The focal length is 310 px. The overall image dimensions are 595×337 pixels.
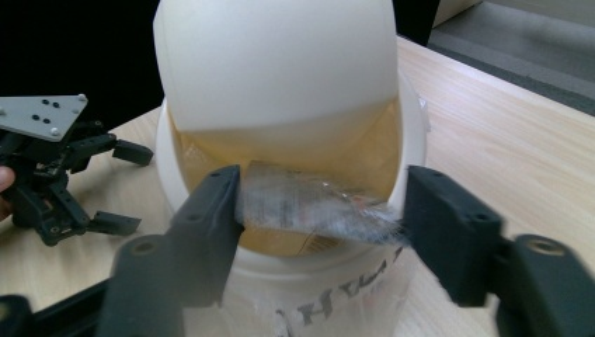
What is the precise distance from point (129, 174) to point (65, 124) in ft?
0.405

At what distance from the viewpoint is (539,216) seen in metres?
0.257

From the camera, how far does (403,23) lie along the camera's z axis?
117.0cm

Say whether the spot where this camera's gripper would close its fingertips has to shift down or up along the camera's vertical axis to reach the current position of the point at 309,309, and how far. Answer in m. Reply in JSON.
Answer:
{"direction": "down", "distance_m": 0.056}

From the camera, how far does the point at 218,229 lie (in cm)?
7.4

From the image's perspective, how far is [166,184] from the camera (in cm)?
11.7

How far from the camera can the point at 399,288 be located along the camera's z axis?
0.236m

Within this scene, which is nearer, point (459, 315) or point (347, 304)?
point (347, 304)

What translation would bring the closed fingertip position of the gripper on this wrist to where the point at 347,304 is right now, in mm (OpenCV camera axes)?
(14, 55, 25)

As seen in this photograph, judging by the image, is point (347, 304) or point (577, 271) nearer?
point (577, 271)

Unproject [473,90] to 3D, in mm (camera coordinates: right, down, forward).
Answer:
(218, -96, 375)

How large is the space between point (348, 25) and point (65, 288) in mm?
336

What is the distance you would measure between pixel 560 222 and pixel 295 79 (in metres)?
0.282

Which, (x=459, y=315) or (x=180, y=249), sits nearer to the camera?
(x=180, y=249)

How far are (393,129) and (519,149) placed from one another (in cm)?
26.7

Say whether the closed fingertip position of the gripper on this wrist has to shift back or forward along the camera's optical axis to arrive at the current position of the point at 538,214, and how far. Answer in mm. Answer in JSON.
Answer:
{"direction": "forward", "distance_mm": 146}

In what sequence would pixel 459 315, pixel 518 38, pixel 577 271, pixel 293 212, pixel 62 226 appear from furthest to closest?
pixel 518 38 > pixel 62 226 > pixel 459 315 > pixel 293 212 > pixel 577 271

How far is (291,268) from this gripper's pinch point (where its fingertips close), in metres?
0.035

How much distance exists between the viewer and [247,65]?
8.8cm

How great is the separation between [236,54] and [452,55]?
72.40 inches

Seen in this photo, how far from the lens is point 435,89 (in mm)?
386

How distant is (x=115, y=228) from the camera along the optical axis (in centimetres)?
28.5

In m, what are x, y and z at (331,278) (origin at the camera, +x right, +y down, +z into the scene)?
(0.012, 0.038, 0.105)

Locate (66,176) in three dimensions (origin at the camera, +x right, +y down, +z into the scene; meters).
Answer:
(-0.217, 0.008, 0.285)

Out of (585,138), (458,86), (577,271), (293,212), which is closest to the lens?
(577,271)

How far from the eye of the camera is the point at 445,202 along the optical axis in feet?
0.246

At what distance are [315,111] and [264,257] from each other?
5.2 centimetres
